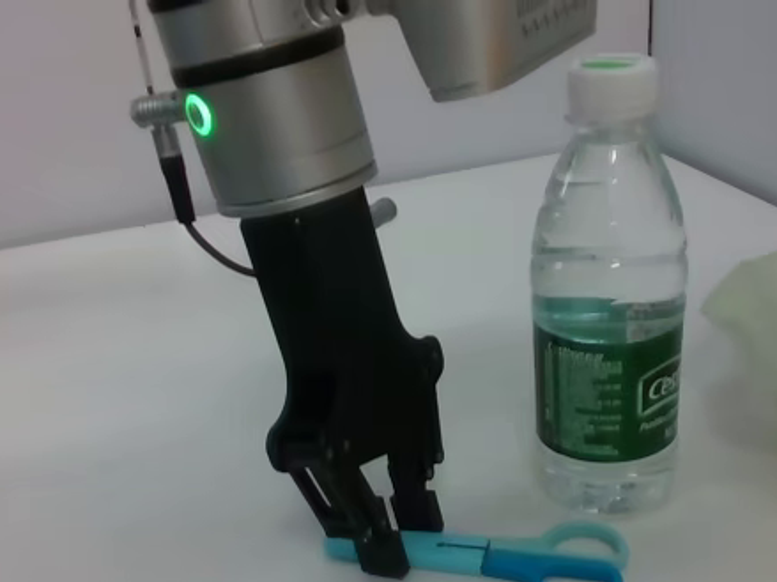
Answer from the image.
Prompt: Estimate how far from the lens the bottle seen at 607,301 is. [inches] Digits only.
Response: 15.9

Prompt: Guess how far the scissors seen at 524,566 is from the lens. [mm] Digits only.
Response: 418

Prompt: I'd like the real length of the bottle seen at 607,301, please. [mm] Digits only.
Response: 180

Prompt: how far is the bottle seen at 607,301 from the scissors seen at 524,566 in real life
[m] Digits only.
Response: 0.107

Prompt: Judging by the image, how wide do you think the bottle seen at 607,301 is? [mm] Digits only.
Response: 59

